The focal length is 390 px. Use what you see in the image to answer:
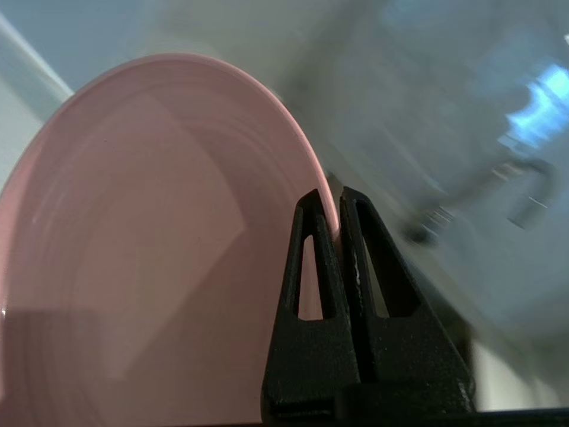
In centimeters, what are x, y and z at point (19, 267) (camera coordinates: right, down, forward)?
(-12.1, 2.5, 18.1)

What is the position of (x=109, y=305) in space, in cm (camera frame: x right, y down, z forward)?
(-7.7, 4.1, 17.4)

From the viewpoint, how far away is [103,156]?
0.596 ft

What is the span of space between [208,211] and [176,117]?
0.142ft

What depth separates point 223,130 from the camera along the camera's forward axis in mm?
160

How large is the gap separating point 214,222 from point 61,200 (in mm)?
77

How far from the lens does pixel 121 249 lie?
0.582 feet

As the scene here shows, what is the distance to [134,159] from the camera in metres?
0.179

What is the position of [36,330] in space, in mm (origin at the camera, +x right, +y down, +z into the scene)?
(-110, 52, 176)

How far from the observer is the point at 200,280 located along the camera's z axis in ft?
0.535

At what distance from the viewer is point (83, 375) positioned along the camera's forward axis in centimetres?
16.8

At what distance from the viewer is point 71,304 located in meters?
0.179

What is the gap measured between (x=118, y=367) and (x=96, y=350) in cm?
1.3

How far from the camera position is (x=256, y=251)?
15.2 cm

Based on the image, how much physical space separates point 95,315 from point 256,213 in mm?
89

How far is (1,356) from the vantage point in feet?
0.555

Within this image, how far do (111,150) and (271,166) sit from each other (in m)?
0.083

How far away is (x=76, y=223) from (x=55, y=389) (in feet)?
0.236
